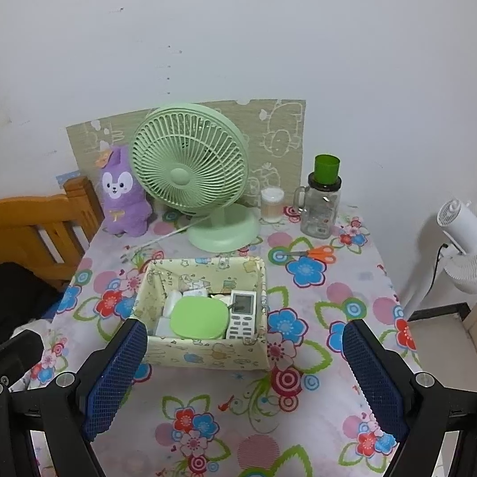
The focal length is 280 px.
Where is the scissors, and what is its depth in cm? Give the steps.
Pixel: (324, 253)
Edge pixels: (283, 254), (334, 254)
Size in pixels = 334 − 283 = 51 px
Actual size ≈ 11.2 cm
Depth = focal length × actual size ÷ size in pixels = 280 × 11.2 ÷ 51 = 61.5 cm
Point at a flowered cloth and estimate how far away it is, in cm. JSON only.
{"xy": [289, 443], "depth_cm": 31.0}
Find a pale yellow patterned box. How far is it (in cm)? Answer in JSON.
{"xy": [217, 274], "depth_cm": 46.0}
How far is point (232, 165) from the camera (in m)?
0.425
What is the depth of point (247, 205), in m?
0.733
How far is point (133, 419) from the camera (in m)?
0.337
